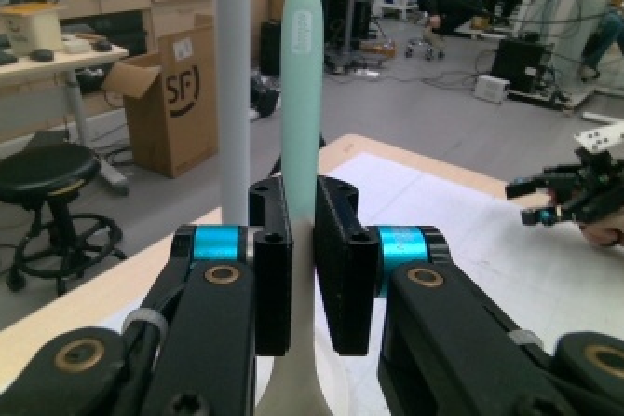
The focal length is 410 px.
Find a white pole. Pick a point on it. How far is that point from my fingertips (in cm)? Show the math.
Where the fingertips would meet: pixel (295, 219), depth ≈ 11.4 cm
White pole: pixel (233, 99), depth ≈ 23.7 cm
Forward = object depth − fingertip depth = 23.7 − 11.4 = 12.3 cm
Right of the fingertips ≈ -2.6 cm
Down from the fingertips ≈ -6.2 cm
Total distance = √(forward² + right² + down²) = √(12.3² + (-2.6)² + (-6.2)²) = 14.0 cm
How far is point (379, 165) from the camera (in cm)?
78.7
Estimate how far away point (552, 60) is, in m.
3.027
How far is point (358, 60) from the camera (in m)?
4.037
